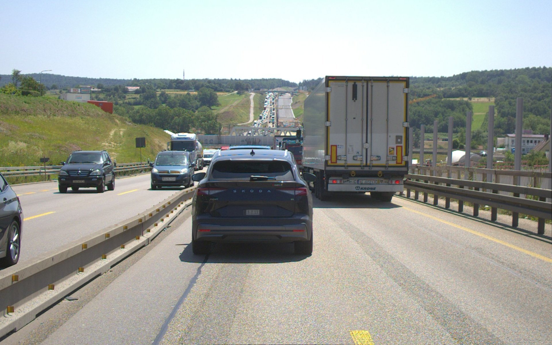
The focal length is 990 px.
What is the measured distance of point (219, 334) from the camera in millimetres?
8406

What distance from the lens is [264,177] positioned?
13843mm

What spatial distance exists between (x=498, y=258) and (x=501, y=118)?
30.7 metres

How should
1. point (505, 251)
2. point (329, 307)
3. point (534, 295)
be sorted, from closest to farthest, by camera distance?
point (329, 307)
point (534, 295)
point (505, 251)

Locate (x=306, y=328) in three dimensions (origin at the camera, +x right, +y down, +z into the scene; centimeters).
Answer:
(28, 140, 873)

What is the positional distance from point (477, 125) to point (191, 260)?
123 ft

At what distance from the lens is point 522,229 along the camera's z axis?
20841 mm

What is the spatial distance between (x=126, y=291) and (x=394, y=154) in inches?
788

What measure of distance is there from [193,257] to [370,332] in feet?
21.4

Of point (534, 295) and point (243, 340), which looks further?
point (534, 295)

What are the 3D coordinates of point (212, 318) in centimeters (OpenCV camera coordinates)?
(-57, 138, 915)

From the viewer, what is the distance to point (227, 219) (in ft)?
45.2

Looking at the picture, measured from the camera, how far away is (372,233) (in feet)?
63.7

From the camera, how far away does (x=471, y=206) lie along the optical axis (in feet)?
90.2

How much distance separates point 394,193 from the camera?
107 ft

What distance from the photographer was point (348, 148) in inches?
1184

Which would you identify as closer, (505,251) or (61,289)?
(61,289)

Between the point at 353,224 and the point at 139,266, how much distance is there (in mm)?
9236

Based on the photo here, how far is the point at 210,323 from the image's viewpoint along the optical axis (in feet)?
29.4

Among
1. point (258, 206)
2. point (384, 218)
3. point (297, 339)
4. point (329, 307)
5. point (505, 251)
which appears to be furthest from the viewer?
point (384, 218)

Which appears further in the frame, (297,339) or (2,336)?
(297,339)

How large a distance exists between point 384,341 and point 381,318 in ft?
3.86

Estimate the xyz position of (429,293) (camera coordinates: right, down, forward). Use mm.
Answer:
(1757, 1402, 11148)
